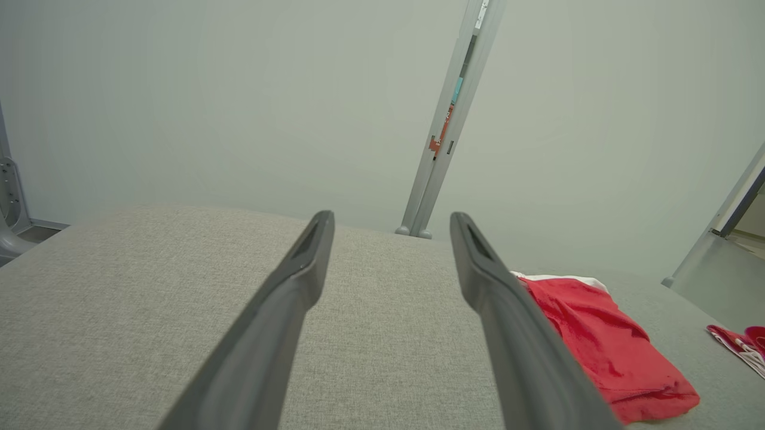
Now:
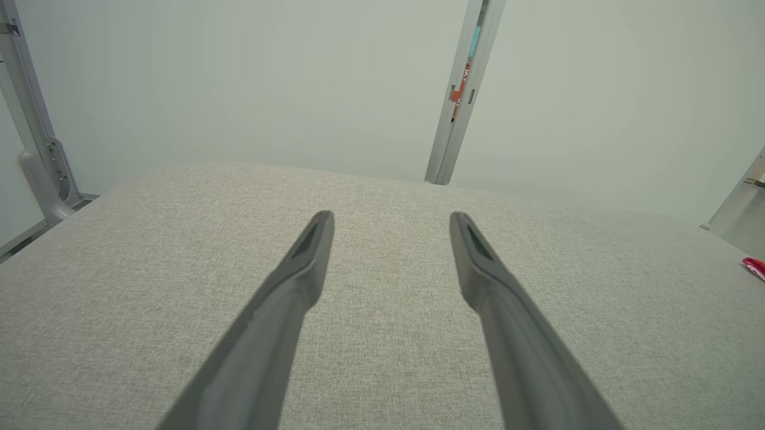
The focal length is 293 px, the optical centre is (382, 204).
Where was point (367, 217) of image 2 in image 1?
[338, 279]
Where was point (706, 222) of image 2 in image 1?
[671, 275]
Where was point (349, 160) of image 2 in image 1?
[325, 200]
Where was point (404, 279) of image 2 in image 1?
[374, 361]
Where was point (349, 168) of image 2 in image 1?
[326, 208]
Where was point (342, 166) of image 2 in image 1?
[318, 205]
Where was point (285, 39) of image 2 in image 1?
[268, 79]
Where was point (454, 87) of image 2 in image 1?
[434, 137]
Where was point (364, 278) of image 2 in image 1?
[330, 360]
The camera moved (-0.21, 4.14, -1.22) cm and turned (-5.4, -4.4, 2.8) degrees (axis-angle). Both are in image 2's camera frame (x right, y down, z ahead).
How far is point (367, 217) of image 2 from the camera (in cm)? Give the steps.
In image 1: (338, 279)
Lens distortion: small
With the camera's turn undone = (338, 279) rotated by (5.4, 4.4, -2.8) degrees = (364, 251)
Disparity in y = 251 - 217 = 34 px
Pixels from centre = 251 - 204 = 47 px
Depth = (focal length × move down - pixels from centre × move ahead) / disparity = (293 × 4.14 - 47 × (-1.22)) / 34 = (1213.02 - (-57.34)) / 34 = 1270.36 / 34 = 37.4 cm
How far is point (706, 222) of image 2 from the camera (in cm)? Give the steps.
In image 1: (671, 275)
Lens distortion: too large to triangulate
Depth ≈ 96.0 cm
